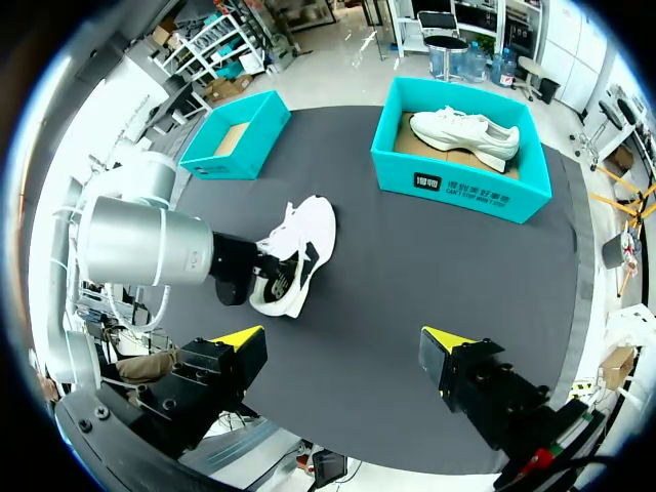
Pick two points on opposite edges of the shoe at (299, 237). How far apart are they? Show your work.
Physical size ≈ 29.0 cm
Edge pixels: (260, 312), (322, 197)
Size in the image = √((322 − 260)² + (312 − 197)²) = 131 px
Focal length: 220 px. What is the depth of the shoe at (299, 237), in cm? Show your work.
Distance from the camera = focal length × physical size / size in the image = 220 × 29.0 / 131 = 48.7 cm
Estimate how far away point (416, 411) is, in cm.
35.0
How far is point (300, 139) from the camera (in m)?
0.61
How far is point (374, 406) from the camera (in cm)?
37.8
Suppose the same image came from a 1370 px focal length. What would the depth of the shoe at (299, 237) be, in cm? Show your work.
Distance from the camera = focal length × physical size / size in the image = 1370 × 29.0 / 131 = 303.3 cm
